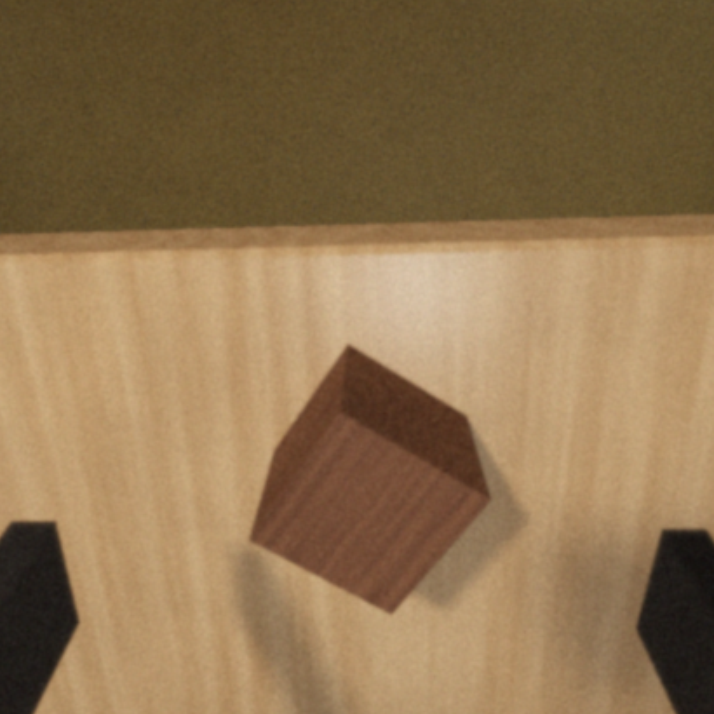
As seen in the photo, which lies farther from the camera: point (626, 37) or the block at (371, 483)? point (626, 37)
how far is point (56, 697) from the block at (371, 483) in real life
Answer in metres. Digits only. 0.152
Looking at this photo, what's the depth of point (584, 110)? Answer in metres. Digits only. 0.989
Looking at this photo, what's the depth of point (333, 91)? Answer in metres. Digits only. 0.988
